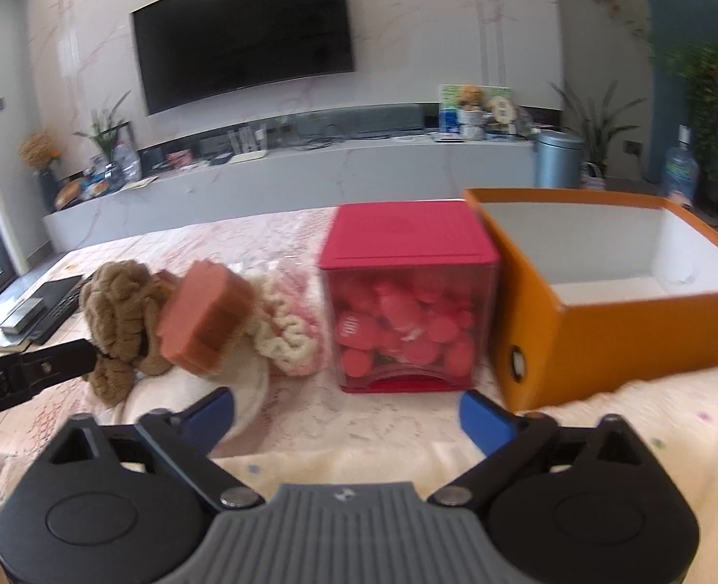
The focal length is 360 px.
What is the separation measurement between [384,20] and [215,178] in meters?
1.212

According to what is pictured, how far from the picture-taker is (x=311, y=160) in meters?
1.691

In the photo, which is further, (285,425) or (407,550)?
(285,425)

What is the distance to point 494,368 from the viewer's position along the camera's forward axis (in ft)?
0.952

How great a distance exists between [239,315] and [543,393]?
0.201m

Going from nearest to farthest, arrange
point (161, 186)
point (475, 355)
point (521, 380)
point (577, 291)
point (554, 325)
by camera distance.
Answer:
point (554, 325), point (521, 380), point (475, 355), point (577, 291), point (161, 186)

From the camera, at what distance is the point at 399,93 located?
1.714 metres

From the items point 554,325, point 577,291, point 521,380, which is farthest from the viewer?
point 577,291

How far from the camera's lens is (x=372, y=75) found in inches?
65.39

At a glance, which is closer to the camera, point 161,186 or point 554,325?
point 554,325

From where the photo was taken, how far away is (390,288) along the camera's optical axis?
240mm

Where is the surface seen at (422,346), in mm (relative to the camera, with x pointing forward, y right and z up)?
(265, 47, -40)

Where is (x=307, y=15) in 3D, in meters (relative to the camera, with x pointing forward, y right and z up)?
(1.404, -0.237, 1.359)

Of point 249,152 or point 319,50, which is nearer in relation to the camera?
point 319,50

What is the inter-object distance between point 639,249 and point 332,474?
0.451m

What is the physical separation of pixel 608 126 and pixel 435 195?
1.189 meters

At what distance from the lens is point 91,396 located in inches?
12.15

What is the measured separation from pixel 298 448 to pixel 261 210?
1.732 metres

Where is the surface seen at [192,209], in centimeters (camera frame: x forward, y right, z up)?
(182.5, -90.7, 45.6)

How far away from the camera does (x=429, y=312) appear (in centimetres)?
24.9

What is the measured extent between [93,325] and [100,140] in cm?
213.5

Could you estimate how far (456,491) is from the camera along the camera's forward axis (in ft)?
0.195

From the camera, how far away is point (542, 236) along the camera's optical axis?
36.5 centimetres
